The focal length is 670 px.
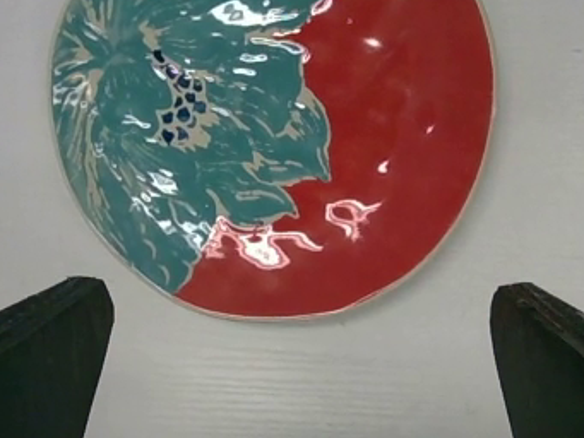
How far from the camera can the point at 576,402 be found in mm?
101

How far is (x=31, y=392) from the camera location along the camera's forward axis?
0.113 metres

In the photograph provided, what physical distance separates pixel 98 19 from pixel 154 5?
2.8 cm

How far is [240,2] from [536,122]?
0.513 feet

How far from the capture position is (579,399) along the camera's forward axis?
0.100m

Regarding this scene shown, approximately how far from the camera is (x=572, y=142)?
322 millimetres

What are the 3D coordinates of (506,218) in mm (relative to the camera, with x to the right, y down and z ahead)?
(107, 0, 330)

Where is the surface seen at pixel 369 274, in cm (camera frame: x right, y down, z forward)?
(3.7, 2.7, 32.2)

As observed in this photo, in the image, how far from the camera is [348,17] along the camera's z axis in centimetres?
31.9

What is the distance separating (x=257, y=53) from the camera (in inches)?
12.94

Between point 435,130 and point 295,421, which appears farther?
point 295,421

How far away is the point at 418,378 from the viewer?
1.126 ft

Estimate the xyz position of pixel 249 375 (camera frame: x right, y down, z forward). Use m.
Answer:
(-0.022, 0.083, 0.355)

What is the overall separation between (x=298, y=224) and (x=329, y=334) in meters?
0.062

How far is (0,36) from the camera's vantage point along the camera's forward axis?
0.356 m

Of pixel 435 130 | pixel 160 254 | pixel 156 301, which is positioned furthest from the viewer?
pixel 156 301

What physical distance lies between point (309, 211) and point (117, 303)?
0.117 m

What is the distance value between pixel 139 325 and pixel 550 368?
0.918 ft

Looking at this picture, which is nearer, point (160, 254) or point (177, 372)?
point (160, 254)

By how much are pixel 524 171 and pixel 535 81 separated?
0.045 m

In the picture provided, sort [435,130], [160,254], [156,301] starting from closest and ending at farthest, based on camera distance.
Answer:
[435,130] → [160,254] → [156,301]

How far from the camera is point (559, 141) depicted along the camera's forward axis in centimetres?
32.3

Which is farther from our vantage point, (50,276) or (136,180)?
(50,276)
